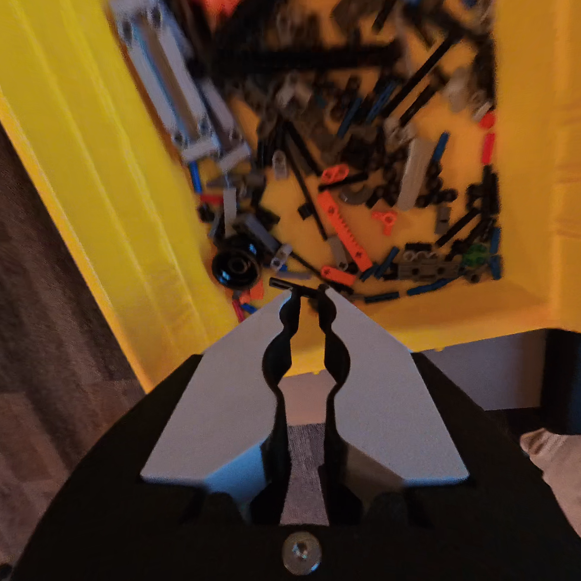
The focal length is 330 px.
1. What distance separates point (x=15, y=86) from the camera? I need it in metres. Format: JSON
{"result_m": 0.130}
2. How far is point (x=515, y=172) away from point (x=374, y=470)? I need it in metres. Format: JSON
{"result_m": 0.187}
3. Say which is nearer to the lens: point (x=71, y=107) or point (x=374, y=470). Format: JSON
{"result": "point (x=374, y=470)"}
